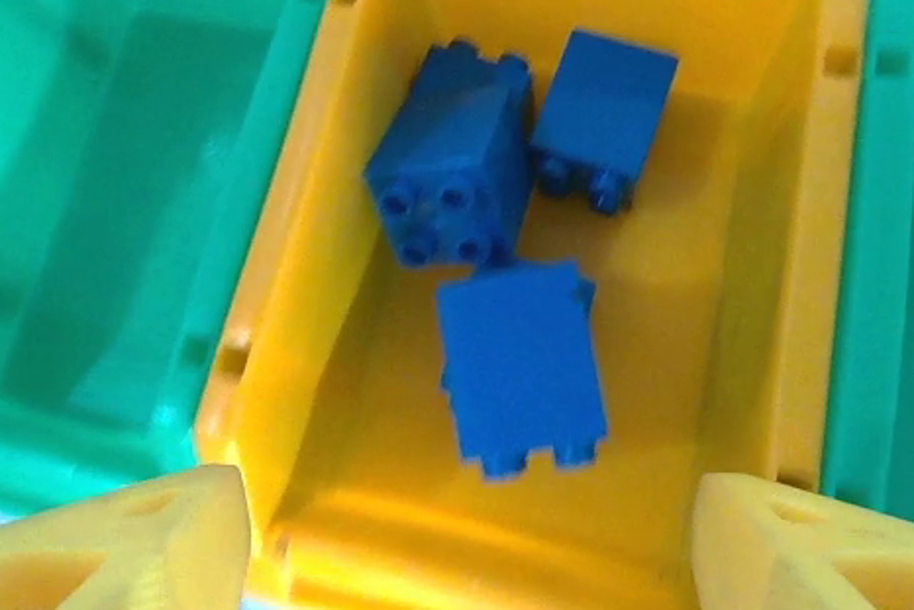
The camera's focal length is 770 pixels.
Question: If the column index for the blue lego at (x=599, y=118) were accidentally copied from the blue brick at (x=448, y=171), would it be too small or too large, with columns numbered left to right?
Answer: Too small.

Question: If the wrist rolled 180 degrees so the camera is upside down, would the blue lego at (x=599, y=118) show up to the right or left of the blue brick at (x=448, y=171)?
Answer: Left.

